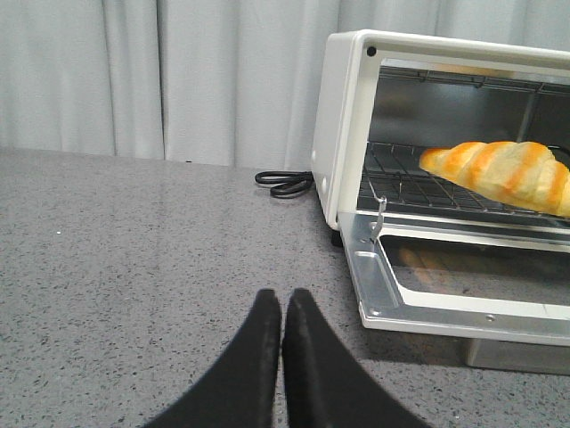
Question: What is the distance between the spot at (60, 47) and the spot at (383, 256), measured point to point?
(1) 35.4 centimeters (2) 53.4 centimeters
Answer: (2) 53.4 centimeters

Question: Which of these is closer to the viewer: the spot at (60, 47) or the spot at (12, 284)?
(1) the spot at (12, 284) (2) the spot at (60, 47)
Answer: (1) the spot at (12, 284)

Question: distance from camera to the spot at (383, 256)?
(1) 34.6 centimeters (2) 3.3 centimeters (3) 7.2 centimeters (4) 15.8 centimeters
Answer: (1) 34.6 centimeters

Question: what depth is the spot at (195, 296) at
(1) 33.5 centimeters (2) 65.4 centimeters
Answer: (1) 33.5 centimeters

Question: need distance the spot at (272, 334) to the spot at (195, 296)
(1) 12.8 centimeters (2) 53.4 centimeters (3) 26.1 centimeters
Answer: (3) 26.1 centimeters

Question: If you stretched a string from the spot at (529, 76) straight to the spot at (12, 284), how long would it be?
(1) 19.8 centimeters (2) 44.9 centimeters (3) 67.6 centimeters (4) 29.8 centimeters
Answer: (2) 44.9 centimeters

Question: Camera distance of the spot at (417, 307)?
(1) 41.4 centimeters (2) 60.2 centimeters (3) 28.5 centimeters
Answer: (3) 28.5 centimeters

